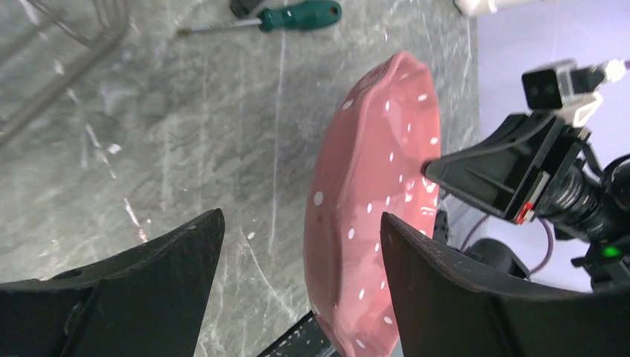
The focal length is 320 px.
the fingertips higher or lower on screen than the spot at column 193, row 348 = higher
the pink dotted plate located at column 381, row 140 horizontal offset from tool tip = 0.047 m right
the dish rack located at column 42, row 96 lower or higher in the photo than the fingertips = higher
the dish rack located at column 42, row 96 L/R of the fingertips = left
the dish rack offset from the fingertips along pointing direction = 0.083 m
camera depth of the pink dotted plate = 0.200 m
